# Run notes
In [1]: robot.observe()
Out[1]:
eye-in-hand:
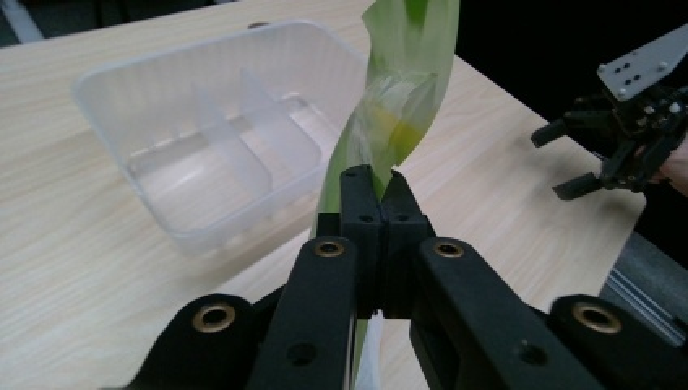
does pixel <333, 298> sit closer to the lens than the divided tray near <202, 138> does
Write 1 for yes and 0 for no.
1

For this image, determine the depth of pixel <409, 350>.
28.6 centimeters

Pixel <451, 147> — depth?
44.4 centimeters

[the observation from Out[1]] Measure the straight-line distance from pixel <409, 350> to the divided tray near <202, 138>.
28.4 centimeters

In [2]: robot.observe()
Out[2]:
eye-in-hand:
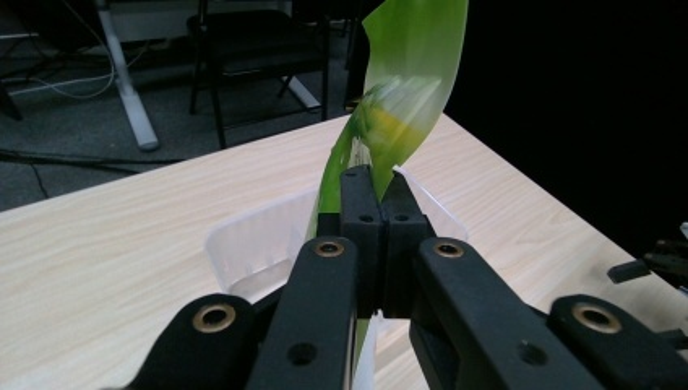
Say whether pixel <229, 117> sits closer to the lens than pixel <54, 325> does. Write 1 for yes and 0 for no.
0

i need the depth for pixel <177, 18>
146.2 centimeters

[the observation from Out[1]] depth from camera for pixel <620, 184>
34.3 centimeters

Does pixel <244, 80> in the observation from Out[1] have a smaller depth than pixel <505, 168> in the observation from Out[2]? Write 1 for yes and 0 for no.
1

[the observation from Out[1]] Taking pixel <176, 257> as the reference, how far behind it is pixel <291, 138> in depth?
4.5 centimeters

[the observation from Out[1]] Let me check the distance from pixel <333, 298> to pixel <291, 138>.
28.9 centimeters

